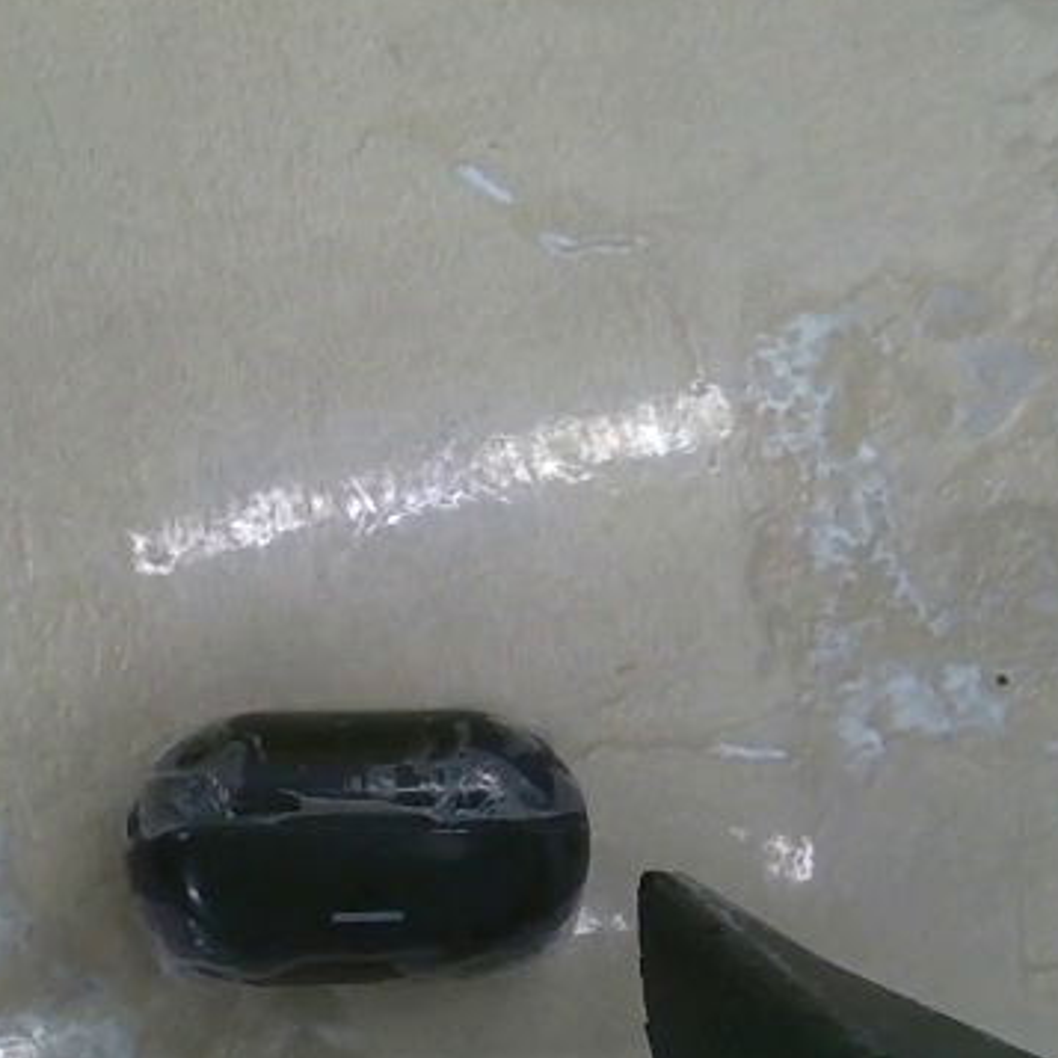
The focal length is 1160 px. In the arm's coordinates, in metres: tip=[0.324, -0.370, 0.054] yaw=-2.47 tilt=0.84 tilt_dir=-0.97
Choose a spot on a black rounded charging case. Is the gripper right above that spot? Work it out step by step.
Black rounded charging case: at (312, 849)
Going straight down, the gripper lands at: (294, 883)
Gap right in the picture ≈ 0.002 m
Gap up in the picture ≈ 0.005 m
Picture right, in the arm's axes = (cos(yaw), sin(yaw)) = (cos(-2.47), sin(-2.47)) = (-0.783, -0.622)
Picture up, in the arm's axes = (-sin(yaw), cos(yaw)) = (0.622, -0.783)
Move = gap right × picture right + gap up × picture up = 0.002 × (-0.783, -0.622) + 0.005 × (0.622, -0.783) = (0.002, -0.005) m
Target = tip + move = (0.324, -0.370) + (0.002, -0.005) = (0.326, -0.375) m
Length of the move = √(0.002² + (-0.005)²) = 0.005 m
Lined up (within 0.02 m)? 0.005 < 0.02, so yes
